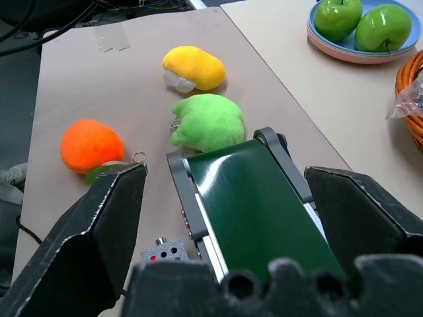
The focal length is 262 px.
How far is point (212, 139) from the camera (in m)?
0.311
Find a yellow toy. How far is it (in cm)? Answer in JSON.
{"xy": [193, 68], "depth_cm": 38.2}
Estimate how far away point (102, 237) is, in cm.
6.1
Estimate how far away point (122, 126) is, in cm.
37.6
